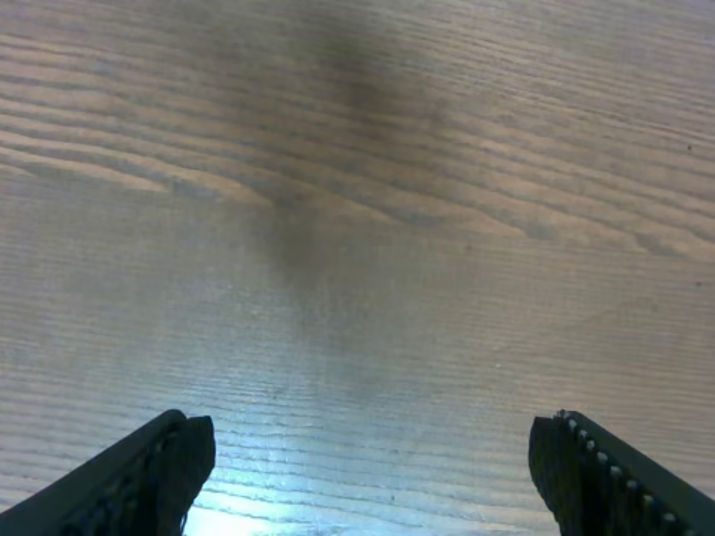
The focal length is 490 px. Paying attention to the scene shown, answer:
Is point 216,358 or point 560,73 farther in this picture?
point 560,73

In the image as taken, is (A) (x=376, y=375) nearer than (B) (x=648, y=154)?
Yes

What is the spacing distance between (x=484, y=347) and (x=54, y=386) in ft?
0.813

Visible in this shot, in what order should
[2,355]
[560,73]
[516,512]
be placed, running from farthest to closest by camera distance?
[560,73] > [516,512] > [2,355]

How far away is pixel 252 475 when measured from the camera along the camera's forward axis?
275 millimetres

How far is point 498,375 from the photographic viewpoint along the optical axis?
11.75 inches

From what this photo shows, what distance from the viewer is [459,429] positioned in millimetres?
292

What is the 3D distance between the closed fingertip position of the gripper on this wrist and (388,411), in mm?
200

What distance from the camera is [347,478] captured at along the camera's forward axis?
11.07 inches

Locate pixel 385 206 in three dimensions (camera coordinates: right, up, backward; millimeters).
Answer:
(17, 39, -302)

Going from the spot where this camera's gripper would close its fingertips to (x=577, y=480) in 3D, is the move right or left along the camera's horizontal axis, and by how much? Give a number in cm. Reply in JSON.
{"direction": "right", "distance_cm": 3.6}

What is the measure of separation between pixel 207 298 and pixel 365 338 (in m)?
0.095

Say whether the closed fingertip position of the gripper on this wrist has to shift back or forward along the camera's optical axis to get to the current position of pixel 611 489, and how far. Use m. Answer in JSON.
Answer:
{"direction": "back", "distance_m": 0.023}

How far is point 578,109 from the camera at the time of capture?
327mm

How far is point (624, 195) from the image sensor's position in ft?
1.060

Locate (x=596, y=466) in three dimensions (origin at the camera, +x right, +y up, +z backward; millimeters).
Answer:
(39, -32, -77)

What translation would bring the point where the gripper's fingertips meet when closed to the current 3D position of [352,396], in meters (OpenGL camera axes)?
(-0.005, -0.042, -0.192)

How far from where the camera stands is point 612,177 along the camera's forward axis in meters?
0.324

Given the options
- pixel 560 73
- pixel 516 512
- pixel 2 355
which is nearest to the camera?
pixel 2 355

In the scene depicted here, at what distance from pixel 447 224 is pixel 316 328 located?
0.105 m

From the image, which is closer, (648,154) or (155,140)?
(155,140)

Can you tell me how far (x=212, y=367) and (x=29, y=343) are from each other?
99mm

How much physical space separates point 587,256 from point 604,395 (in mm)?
90

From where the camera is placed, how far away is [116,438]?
269mm

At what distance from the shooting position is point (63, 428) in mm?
267

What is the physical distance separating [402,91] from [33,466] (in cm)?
30.4

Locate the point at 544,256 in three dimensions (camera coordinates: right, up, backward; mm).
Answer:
(122, 7, -311)
